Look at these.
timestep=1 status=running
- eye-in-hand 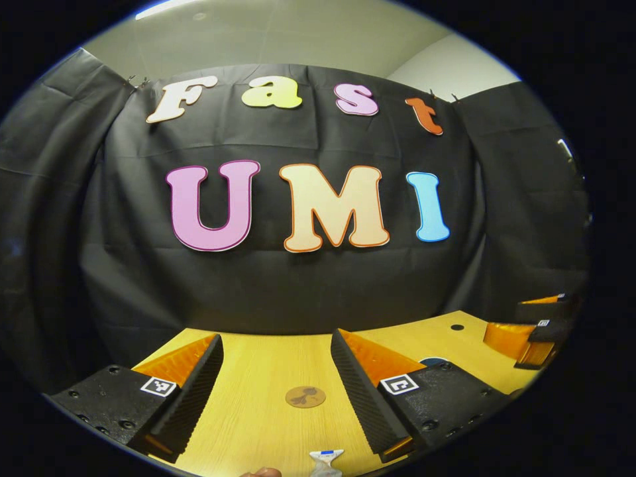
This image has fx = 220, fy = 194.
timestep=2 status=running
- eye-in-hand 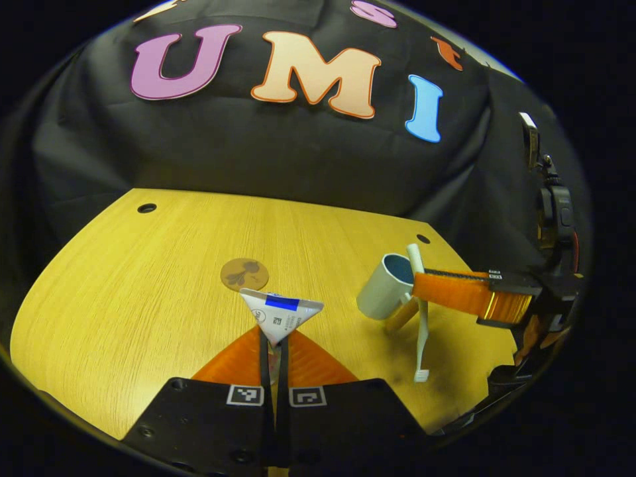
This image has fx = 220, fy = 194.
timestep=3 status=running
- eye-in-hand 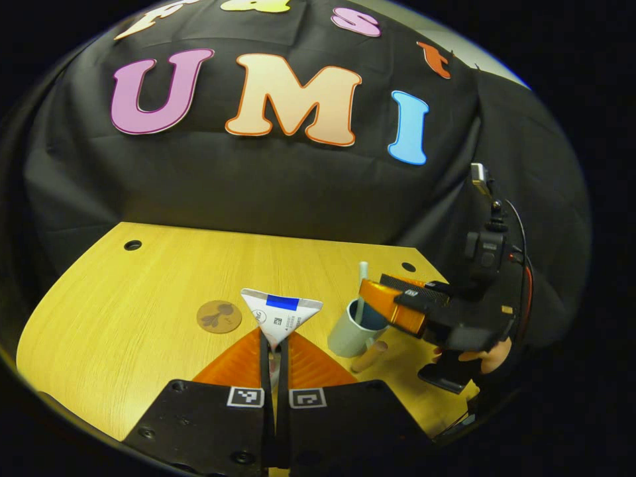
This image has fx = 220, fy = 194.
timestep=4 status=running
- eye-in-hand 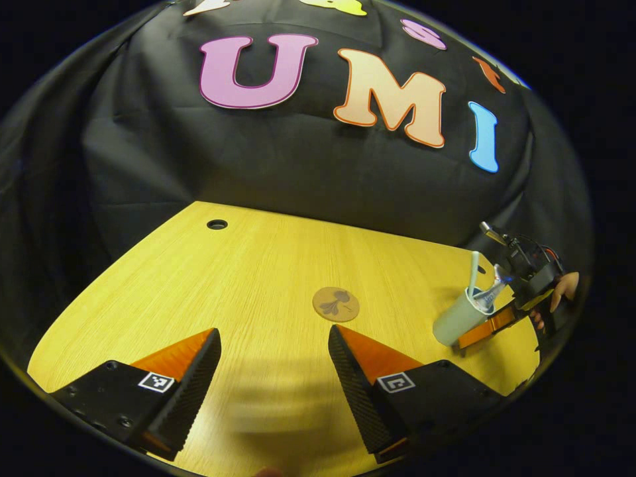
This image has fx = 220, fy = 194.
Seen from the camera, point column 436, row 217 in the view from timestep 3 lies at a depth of 82.0 centimetres.
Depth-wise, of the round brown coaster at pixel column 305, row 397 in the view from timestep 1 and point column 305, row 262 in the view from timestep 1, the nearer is the round brown coaster at pixel column 305, row 397 in the view from timestep 1.
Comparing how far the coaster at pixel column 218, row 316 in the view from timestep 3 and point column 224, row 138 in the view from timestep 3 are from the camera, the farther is point column 224, row 138 in the view from timestep 3.
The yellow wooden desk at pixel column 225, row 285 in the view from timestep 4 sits 33.1 centimetres from the camera.
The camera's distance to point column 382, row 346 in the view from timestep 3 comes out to 24.7 centimetres.
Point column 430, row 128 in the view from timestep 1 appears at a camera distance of 79.2 centimetres.
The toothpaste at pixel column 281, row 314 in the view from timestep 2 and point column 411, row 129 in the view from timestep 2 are 75.2 centimetres apart.
